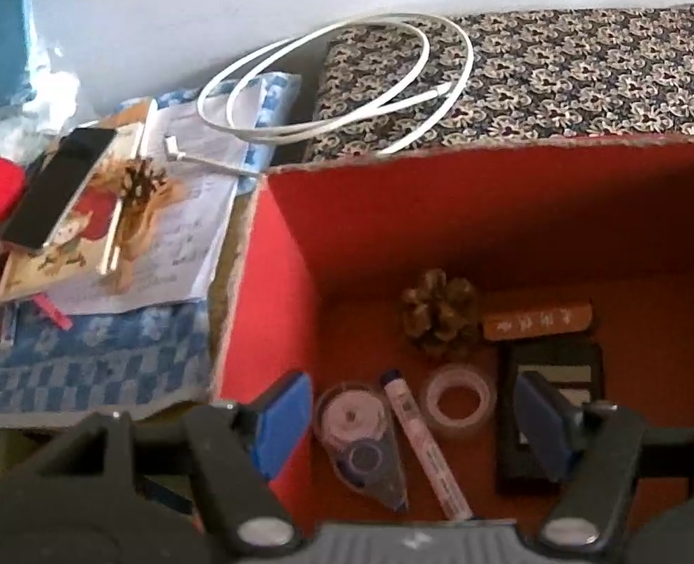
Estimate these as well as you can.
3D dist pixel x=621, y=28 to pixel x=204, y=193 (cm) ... 48
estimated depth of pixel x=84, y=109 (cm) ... 64
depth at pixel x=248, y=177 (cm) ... 46
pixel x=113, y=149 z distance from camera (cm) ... 50
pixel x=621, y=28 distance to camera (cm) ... 48
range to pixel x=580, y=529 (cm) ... 6
